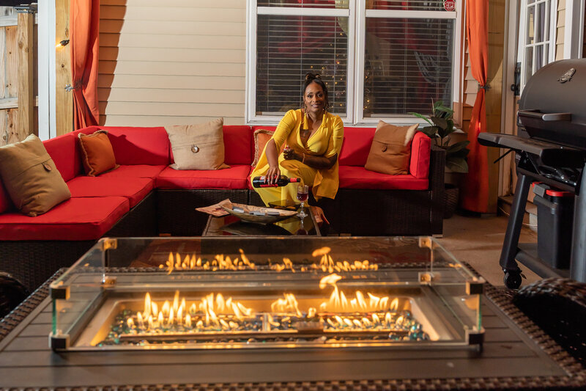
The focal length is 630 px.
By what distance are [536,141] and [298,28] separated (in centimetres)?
318

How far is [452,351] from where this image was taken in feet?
4.29

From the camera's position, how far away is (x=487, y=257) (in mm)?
4461

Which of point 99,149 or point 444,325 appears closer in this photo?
point 444,325

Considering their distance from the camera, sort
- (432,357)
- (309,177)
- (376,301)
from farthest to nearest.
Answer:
(309,177), (376,301), (432,357)

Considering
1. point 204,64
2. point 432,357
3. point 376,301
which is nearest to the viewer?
point 432,357

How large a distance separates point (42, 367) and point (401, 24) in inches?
212

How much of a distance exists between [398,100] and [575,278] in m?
3.38

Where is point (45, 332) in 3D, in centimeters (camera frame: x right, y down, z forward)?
(-55, 30, 141)

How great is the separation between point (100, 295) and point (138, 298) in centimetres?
10

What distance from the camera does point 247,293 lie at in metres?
1.59

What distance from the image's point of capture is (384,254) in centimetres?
172

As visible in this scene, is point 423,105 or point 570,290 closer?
point 570,290

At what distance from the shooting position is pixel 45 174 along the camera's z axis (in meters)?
3.59

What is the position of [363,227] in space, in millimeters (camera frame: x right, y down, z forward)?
(569, 259, 5082)

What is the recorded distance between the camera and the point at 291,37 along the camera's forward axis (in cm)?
596

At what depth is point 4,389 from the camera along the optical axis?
1.15 metres

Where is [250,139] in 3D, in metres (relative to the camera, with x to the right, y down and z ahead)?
(-0.38, -0.50, 5.59)

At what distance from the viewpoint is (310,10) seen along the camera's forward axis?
19.3 ft

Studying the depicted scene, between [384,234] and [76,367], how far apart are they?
4.08m

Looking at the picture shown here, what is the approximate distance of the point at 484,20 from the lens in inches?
226

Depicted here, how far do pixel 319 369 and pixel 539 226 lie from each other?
9.02 feet

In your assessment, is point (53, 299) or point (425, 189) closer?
point (53, 299)
